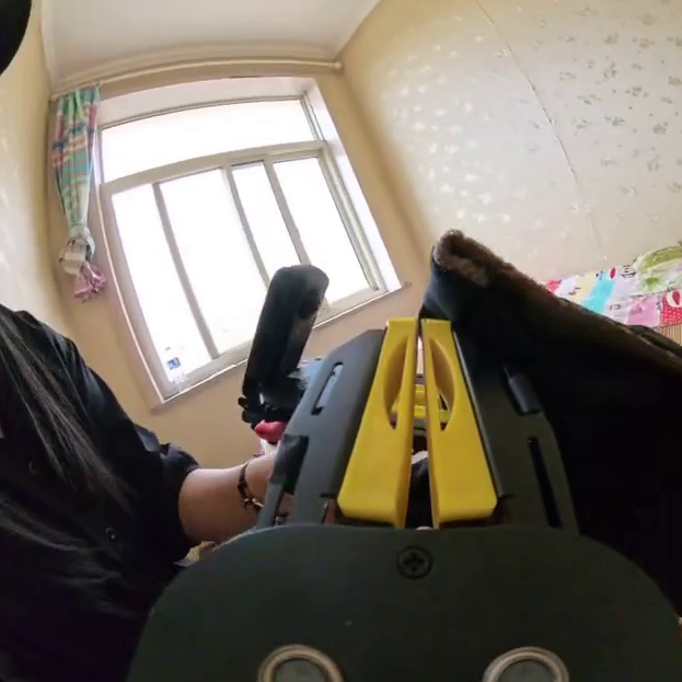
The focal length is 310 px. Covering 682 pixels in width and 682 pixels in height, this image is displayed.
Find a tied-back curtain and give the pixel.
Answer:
(77, 172)

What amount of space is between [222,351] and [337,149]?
5.880ft

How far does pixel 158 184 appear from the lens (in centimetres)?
179.4

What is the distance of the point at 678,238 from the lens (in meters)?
0.784

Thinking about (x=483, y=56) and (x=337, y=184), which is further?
(x=337, y=184)

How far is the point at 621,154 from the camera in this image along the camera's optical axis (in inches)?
33.99

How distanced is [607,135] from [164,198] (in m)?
2.648

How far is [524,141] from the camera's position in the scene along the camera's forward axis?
1.260 m

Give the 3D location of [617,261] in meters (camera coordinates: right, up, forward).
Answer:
(1.407, 0.414, 1.107)

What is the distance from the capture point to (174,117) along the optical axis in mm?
1824

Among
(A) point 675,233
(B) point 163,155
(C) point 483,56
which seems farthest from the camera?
(B) point 163,155

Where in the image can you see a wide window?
[228,228]

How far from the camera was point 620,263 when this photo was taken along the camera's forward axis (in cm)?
110.2

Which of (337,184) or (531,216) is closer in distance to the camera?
(531,216)

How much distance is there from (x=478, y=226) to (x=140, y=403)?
7.777ft

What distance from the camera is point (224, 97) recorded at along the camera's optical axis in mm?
1925

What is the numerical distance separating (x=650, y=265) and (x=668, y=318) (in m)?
0.467

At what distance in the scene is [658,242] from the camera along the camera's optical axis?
88.3 cm

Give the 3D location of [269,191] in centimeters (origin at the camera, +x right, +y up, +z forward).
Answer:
(-57.8, 111.4, 215.8)
